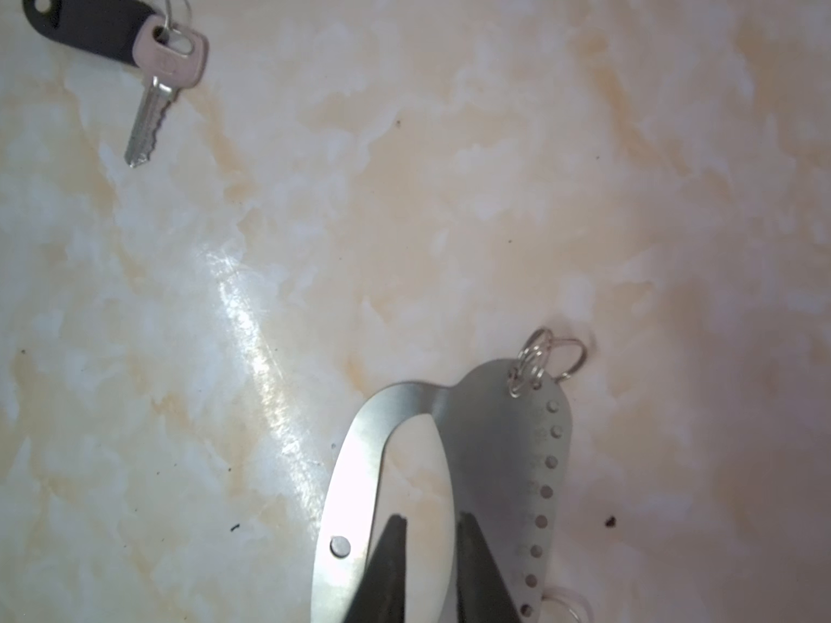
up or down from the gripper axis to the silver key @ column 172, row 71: up
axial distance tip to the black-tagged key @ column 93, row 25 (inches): 4.3
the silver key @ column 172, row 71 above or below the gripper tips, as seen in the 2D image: above
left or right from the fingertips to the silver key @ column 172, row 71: left
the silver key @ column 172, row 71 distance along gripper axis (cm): 10.5
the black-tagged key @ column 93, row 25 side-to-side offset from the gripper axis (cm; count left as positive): 12.3
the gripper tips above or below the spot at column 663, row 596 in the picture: above
